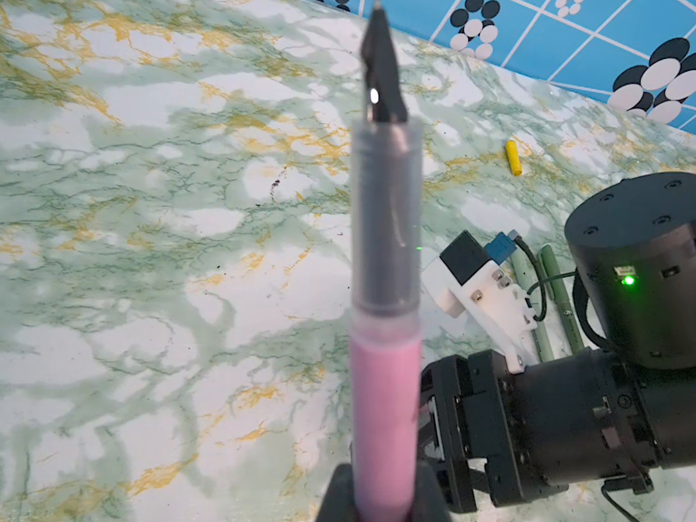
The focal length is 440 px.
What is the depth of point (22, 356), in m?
0.252
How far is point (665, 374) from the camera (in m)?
0.196
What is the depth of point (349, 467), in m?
0.088
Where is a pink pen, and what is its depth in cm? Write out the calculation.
Pixel: (385, 336)
Edge pixels: (350, 330), (420, 330)
Span in pixels = 420 - 350 = 70 px
Actual span ~ 1.1 cm
Depth = focal length * actual span / span in pixels = 440 * 1.1 / 70 = 6.9 cm
